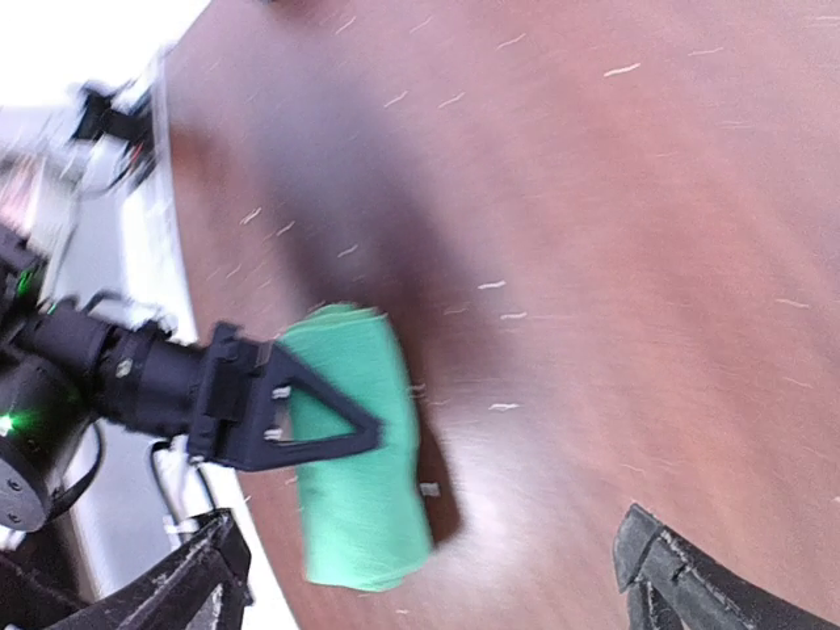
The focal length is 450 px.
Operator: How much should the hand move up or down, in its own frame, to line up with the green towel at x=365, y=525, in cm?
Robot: down by 10.8
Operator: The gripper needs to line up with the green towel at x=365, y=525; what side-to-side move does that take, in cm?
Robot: left by 3.5
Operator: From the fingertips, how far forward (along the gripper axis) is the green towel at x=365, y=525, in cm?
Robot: 9.4
